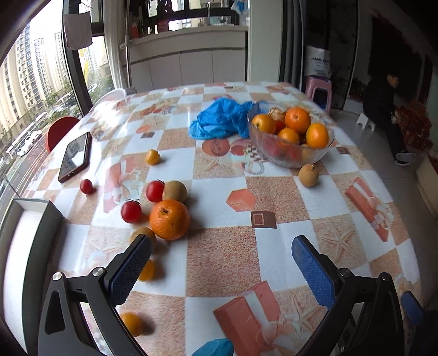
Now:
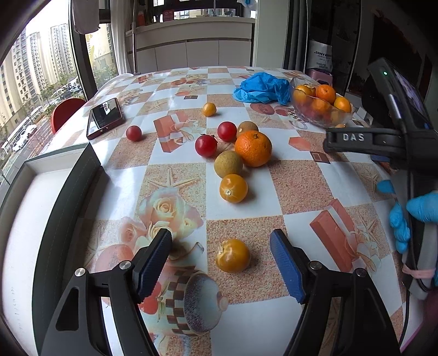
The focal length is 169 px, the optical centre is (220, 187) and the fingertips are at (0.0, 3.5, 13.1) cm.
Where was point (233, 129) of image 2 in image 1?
[160, 190]
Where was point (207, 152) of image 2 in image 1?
[130, 219]
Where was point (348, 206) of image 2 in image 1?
[281, 290]
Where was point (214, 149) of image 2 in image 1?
[138, 215]
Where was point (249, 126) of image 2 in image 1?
[172, 189]
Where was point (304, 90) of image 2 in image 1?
[262, 122]
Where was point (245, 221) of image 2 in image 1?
[149, 296]
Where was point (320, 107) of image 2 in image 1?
[281, 144]
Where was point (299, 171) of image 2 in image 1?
[223, 244]
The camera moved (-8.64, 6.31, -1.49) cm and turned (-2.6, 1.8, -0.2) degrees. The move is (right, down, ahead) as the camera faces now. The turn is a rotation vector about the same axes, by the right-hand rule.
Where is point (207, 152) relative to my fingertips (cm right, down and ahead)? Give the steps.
Same point in image 1: (130, 219)
Lens distortion: too large to triangulate
Estimated depth ≈ 16.9 cm
Right of the camera = (x - centre x) · depth / focal length = (207 - 220) · 16.9 / 169 = -1.3 cm
Down from the camera = (y - centre y) · depth / focal length = (152 - 187) · 16.9 / 169 = -3.5 cm
Offset = (right, down, depth) - fingertips = (-1.3, -3.5, 16.9) - (0.0, 3.5, 13.1) = (-1.3, -7.0, 3.8) cm
Would the fingertips close on that exact spot? no
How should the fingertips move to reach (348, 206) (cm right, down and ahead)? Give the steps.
Same point in image 1: (281, 290)
Lens distortion: too large to triangulate
Estimated depth ≈ 13.9 cm
Right of the camera ≈ 13.4 cm
Down from the camera ≈ 2.0 cm
Offset = (right, down, depth) - fingertips = (13.4, 2.0, 13.9) - (0.0, 3.5, 13.1) = (13.4, -1.5, 0.8) cm
Would the fingertips close on that exact spot? no
